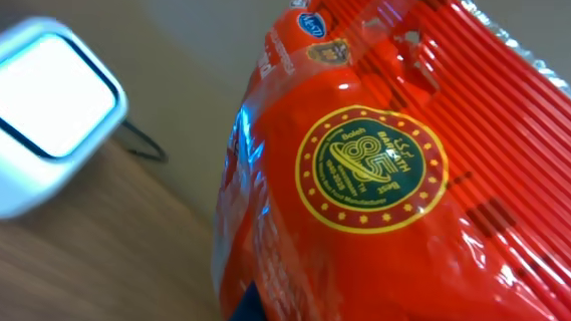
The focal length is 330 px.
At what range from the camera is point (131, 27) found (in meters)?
0.309

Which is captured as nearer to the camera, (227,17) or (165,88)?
(227,17)

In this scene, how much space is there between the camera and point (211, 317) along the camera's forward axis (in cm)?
42.9

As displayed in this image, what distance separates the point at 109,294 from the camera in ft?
1.027

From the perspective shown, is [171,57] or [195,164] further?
[195,164]

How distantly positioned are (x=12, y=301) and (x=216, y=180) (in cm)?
23.7

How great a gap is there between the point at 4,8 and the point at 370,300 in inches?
15.61

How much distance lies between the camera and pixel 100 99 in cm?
27.5

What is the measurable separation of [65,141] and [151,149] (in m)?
0.160

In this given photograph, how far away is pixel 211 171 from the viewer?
1.408 ft

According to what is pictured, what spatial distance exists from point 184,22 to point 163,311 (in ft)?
1.001

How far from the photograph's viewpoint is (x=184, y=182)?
44.2cm

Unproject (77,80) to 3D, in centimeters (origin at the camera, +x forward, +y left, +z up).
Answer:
(25.8, 16.3, 6.3)

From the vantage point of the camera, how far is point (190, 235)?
0.445 m

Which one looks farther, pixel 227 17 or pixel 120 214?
pixel 120 214

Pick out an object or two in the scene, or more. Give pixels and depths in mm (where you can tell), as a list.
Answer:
- shiny red packet [397,170]
- white boxy scanner [41,98]: 233 mm

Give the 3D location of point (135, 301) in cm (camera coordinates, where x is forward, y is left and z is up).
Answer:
(33.6, 15.3, -14.5)

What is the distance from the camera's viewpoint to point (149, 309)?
1.138 feet
